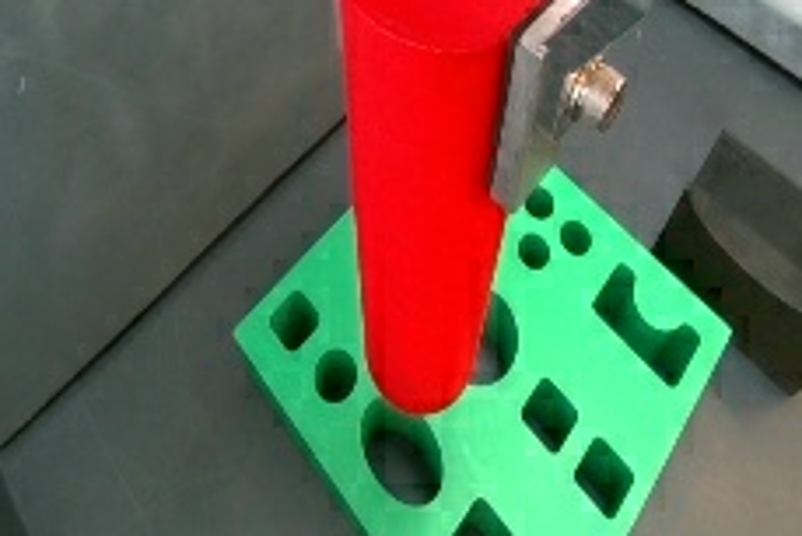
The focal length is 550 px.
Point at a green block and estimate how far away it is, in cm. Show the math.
Position in the image: (541, 471)
Opposite edges: (362, 527), (632, 243)
Span in the image = sqrt((632 - 362)**2 + (527 - 243)**2) = 392 px
Actual span ~ 22.7 cm
Depth = focal length * actual span / span in the image = 550 * 22.7 / 392 = 31.8 cm
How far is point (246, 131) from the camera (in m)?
0.44
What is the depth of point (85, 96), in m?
0.36
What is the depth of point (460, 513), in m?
0.30
